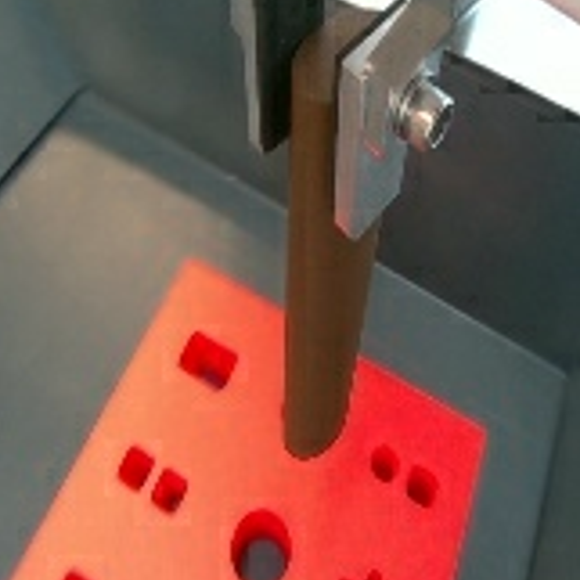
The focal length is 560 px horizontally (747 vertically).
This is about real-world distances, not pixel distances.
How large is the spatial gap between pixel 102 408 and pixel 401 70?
1.177ft

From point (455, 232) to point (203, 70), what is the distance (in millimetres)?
232

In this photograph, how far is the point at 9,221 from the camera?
19.09 inches

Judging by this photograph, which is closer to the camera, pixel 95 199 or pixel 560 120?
pixel 560 120

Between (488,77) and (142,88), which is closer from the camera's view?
(488,77)

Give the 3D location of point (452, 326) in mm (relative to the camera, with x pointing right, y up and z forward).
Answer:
(133, -22, 460)

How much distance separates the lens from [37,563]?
328 mm

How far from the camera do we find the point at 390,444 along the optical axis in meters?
0.37

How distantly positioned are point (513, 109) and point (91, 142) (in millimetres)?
370

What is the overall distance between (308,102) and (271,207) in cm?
36.9

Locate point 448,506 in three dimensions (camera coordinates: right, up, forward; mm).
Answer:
(99, -101, 351)

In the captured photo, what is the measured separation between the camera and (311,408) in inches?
8.84

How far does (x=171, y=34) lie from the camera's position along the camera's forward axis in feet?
1.55

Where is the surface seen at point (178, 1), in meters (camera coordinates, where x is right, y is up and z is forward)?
(-0.092, 0.178, 0.456)

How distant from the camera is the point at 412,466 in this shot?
1.185ft

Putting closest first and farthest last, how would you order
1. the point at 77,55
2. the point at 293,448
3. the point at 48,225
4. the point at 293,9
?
the point at 293,9 < the point at 293,448 < the point at 48,225 < the point at 77,55

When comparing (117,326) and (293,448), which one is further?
(117,326)

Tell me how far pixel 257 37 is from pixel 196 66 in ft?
1.21

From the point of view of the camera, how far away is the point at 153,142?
529mm

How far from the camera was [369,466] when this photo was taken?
360 millimetres

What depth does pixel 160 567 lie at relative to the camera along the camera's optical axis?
0.33 meters

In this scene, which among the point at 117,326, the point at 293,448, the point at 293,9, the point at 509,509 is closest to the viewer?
the point at 293,9

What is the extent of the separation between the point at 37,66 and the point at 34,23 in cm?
3.0
